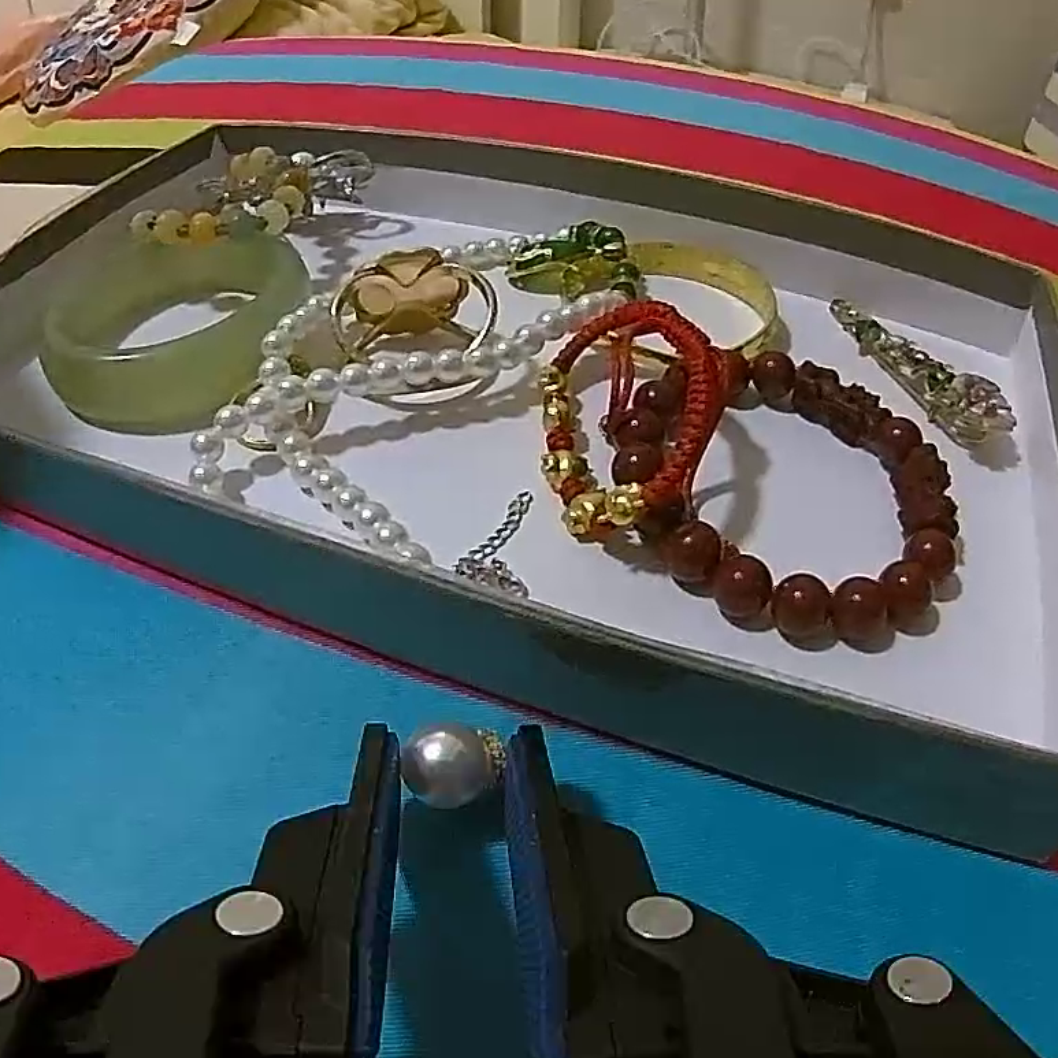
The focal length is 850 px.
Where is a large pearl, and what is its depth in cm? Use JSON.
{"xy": [450, 765], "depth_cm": 12.2}
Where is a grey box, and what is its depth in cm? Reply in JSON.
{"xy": [1021, 795], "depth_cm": 10.3}
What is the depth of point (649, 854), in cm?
12.6
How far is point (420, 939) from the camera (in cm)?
11.9
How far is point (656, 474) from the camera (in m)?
0.170
